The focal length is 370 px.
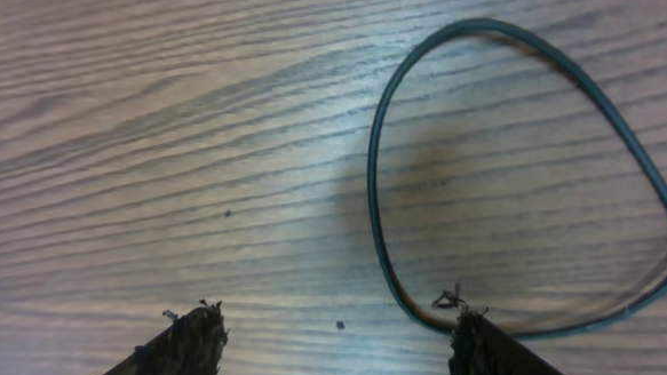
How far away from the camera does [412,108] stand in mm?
167

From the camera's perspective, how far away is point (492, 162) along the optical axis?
164mm

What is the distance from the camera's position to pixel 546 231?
0.538ft

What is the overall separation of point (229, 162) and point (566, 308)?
17.7cm

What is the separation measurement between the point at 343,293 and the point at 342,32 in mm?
126

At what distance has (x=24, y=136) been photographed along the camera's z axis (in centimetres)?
21.2

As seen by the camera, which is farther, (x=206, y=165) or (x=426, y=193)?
(x=206, y=165)

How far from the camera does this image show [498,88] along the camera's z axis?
158mm

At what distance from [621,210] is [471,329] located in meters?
0.121

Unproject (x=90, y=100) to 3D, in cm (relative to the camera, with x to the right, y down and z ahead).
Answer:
(-12.9, -4.6, 19.9)

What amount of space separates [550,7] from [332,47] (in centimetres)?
9.2

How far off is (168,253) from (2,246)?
114 millimetres

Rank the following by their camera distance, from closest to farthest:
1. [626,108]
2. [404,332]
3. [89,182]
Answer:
[626,108] → [404,332] → [89,182]

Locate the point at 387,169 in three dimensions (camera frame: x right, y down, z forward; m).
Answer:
(0.025, -0.008, 0.174)

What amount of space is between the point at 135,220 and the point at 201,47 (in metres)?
0.101

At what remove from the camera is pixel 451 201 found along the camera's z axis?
0.170m

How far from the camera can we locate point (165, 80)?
18.9 centimetres

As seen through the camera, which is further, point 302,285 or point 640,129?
point 302,285

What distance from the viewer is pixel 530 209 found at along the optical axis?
6.44 inches

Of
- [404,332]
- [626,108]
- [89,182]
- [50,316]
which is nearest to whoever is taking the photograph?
[626,108]

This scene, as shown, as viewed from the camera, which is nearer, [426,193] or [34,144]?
[426,193]

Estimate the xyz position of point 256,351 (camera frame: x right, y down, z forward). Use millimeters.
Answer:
(-43, 92, 206)

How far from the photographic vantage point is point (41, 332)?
23.6 centimetres
